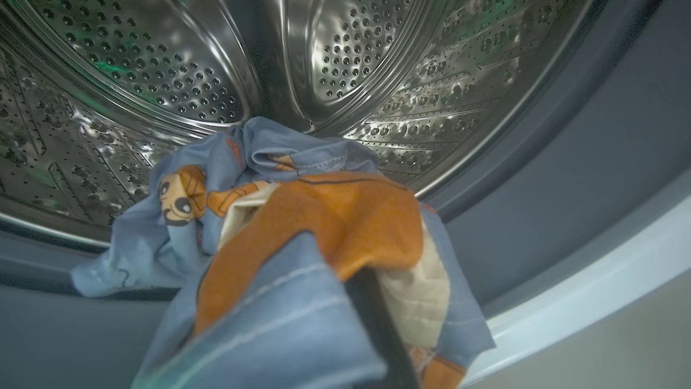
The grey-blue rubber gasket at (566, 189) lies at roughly 10.8 centimetres from the camera.
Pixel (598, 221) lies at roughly 9.7 centimetres from the camera.
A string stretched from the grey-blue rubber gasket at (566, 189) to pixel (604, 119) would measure 3.0 centimetres.
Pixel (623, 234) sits 9.0 centimetres from the camera.
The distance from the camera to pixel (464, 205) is 14.0 centimetres.
